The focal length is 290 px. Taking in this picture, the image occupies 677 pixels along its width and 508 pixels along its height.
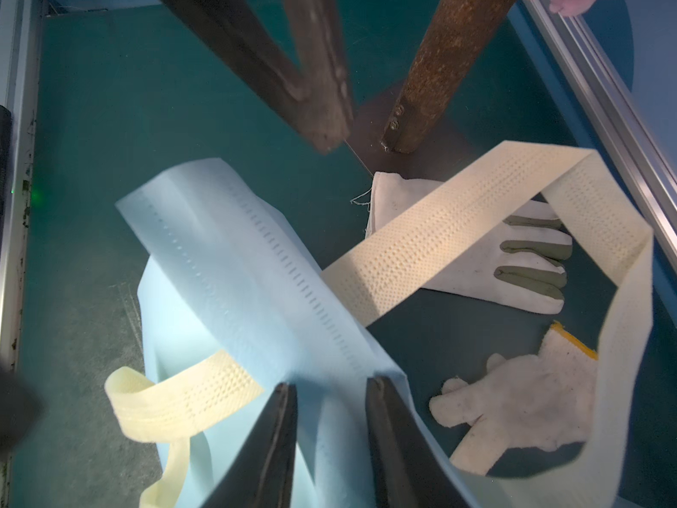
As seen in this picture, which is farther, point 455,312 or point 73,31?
point 73,31

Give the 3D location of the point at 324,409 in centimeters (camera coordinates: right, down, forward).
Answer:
(-0.4, 4.4, 9.2)

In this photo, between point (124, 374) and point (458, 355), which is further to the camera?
point (458, 355)

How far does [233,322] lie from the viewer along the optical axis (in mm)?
93

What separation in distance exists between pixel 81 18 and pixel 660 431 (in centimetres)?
89.1

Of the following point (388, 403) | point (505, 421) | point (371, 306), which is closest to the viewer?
point (388, 403)

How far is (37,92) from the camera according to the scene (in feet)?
1.170

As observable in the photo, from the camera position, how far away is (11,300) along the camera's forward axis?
0.965 feet

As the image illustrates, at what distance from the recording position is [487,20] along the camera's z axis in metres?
0.222

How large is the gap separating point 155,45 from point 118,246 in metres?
0.285

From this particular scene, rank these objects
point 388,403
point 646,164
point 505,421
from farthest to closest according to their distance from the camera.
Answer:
1. point 646,164
2. point 505,421
3. point 388,403

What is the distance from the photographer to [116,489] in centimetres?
26.9

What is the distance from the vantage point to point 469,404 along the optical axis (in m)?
0.317

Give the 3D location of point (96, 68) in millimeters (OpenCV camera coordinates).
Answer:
(-339, -241, 374)

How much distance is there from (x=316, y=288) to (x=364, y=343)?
0.022m

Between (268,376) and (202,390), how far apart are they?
0.027 metres

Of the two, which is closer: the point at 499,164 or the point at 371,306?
the point at 371,306

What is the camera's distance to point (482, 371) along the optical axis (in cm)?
33.5

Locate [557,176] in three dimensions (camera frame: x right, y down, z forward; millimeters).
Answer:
(101, -34, 137)

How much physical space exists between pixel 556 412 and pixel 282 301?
1.188 ft

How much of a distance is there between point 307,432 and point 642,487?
1.428 ft

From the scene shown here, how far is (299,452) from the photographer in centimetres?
9.5

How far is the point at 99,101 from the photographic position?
0.362 metres
